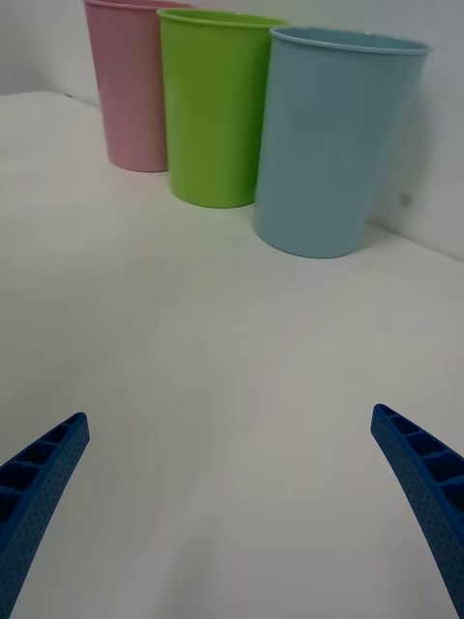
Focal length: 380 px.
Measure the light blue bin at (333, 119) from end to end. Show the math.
Physical size ≈ 26.3 cm
Edge pixels: (326, 257), (351, 32)
Size in the image = √((351 - 326)² + (257 - 32)²) = 226 px
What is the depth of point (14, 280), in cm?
40.2
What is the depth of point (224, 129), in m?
0.487
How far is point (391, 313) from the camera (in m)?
0.408
